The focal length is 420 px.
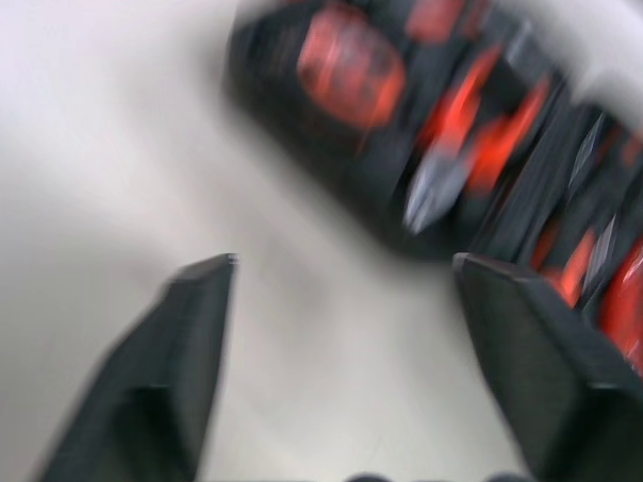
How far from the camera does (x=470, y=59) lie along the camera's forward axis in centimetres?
19.7

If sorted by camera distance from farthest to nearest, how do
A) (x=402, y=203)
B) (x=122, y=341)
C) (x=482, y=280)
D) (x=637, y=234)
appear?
1. (x=637, y=234)
2. (x=402, y=203)
3. (x=482, y=280)
4. (x=122, y=341)

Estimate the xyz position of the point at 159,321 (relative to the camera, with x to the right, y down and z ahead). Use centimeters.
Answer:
(-2.7, 1.3, 6.9)

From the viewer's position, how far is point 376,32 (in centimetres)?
18.3

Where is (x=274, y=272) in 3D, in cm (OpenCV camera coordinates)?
(-1.6, 1.1, 14.7)

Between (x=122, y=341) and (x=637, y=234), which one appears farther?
(x=637, y=234)

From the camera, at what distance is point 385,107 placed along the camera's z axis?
168 mm

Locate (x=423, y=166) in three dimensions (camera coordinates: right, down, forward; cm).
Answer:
(3.9, -2.9, 16.3)

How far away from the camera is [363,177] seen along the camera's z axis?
0.527 ft

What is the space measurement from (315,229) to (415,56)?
3.55 inches

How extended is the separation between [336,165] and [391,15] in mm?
77

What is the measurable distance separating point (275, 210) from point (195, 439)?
9.9 centimetres

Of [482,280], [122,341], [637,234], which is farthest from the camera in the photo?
[637,234]

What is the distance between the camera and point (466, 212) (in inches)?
6.62

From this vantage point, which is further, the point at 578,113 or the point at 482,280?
the point at 578,113

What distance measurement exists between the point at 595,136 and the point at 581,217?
55mm

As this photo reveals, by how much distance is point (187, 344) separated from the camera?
66 millimetres

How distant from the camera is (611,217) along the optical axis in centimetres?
19.8

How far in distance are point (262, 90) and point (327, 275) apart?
7.6 centimetres

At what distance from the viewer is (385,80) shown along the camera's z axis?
17.4 centimetres

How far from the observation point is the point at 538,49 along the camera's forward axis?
22.8cm

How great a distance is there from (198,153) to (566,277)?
6.19 inches
